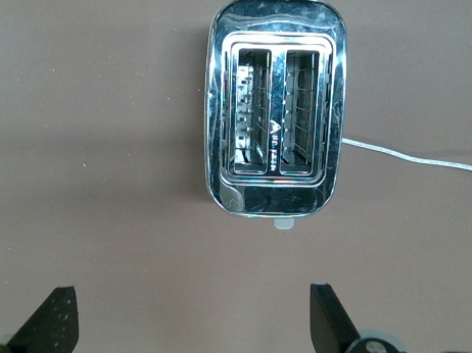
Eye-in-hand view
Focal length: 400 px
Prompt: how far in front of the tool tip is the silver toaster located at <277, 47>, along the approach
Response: 28.2 cm

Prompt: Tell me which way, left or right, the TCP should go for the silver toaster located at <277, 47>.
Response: Right

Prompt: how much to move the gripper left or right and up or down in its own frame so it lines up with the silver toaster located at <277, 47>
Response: 7.6 cm right and 13.8 cm up

